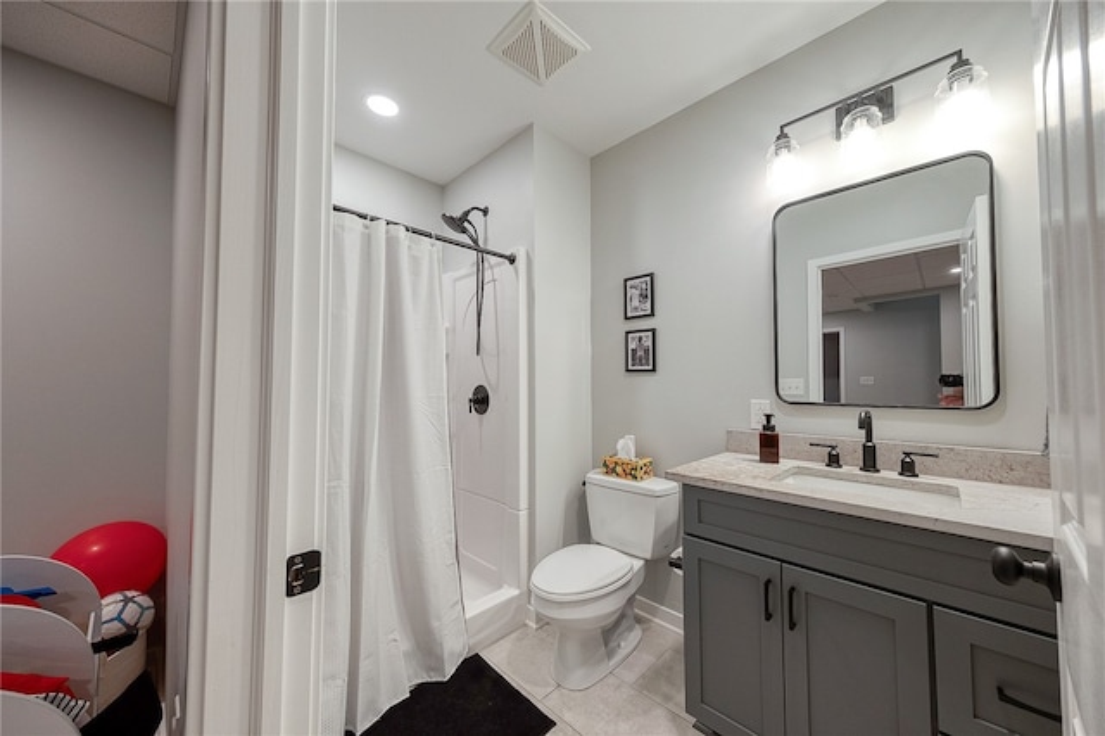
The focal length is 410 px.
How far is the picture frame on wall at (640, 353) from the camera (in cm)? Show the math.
Opposite edges: (640, 329), (640, 372)
True size: about 22.8 cm
Apparent size = 372 - 329 = 43 px
Depth = focal length * true size / apparent size = 410 * 22.8 / 43 = 217.4 cm
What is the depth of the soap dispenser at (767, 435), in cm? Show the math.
Opposite edges: (769, 412), (768, 463)
True size: about 20.0 cm
Apparent size = sqrt((769 - 768)^2 + (463 - 412)^2) = 51 px
Depth = focal length * true size / apparent size = 410 * 20.0 / 51 = 160.8 cm
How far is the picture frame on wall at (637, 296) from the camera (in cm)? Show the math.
Opposite edges: (639, 274), (639, 318)
True size: about 23.4 cm
Apparent size = 318 - 274 = 44 px
Depth = focal length * true size / apparent size = 410 * 23.4 / 44 = 218.0 cm
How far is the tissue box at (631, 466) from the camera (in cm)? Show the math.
Opposite edges: (601, 466), (654, 470)
True size: about 25.4 cm
Apparent size = sqrt((654 - 601)^2 + (470 - 466)^2) = 53 px
Depth = focal length * true size / apparent size = 410 * 25.4 / 53 = 196.5 cm
